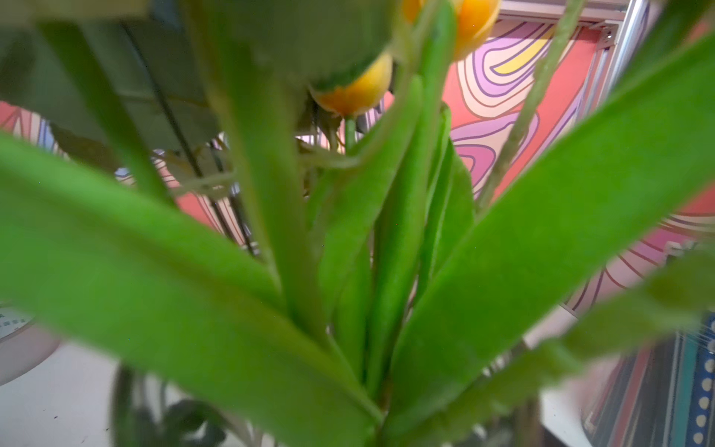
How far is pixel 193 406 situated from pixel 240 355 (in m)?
0.031

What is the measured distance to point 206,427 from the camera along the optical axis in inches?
3.14

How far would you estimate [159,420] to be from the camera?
0.184 metres

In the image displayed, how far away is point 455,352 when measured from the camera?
7.0cm

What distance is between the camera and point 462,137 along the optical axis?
1.572 feet

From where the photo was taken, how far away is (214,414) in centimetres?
7.6

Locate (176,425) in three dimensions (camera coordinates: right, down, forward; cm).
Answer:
(-4.4, 4.9, 6.5)

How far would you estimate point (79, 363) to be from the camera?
11.87 inches

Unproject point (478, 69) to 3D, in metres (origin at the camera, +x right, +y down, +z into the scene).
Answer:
(0.240, -0.256, 0.447)

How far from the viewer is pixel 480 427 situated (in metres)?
0.068

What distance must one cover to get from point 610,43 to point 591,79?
0.158ft

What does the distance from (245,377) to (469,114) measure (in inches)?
20.95

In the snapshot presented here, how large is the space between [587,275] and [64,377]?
464mm

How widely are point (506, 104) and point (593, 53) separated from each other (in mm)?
151

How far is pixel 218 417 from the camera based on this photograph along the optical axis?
0.265ft

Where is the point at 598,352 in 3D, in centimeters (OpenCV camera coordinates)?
(5.6, 2.6, 5.5)

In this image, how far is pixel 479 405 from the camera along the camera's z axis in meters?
0.066
